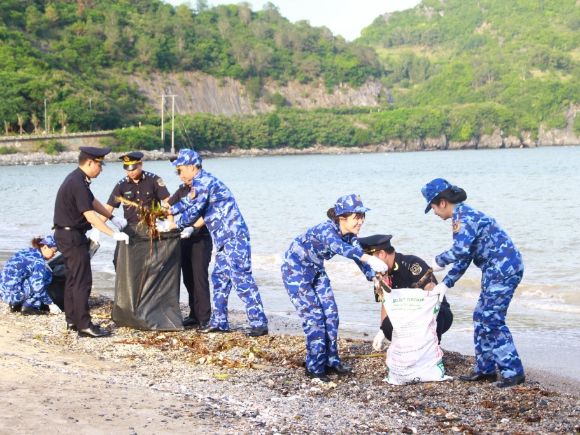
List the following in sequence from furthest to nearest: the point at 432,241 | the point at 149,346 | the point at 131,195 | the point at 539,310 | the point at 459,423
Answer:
1. the point at 432,241
2. the point at 539,310
3. the point at 131,195
4. the point at 149,346
5. the point at 459,423

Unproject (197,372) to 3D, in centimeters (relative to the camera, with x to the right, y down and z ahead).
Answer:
(-74, 123, 576)

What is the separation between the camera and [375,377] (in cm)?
581

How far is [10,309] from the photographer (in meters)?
7.70

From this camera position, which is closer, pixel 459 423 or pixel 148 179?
pixel 459 423

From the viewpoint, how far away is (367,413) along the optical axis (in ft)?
15.9

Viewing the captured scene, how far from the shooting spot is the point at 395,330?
18.1 ft

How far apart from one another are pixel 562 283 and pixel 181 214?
270 inches

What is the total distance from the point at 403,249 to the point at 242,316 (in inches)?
327

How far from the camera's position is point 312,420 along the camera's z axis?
459 cm

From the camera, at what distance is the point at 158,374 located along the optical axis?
5631mm

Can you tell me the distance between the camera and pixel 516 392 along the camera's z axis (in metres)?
5.32

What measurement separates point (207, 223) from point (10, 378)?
2.57 m

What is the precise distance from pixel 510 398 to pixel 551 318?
4212 millimetres

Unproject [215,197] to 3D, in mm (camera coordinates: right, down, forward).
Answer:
(-711, -194, 6926)

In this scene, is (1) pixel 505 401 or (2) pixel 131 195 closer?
(1) pixel 505 401

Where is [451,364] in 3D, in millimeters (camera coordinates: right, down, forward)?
(1382, 1257, 6215)

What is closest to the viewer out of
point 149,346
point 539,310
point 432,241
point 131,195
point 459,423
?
point 459,423

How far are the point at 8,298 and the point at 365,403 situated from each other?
4279 millimetres

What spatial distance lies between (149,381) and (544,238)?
47.2 ft

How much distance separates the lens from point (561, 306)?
982 centimetres

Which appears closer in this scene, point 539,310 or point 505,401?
point 505,401

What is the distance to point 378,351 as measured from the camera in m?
6.47
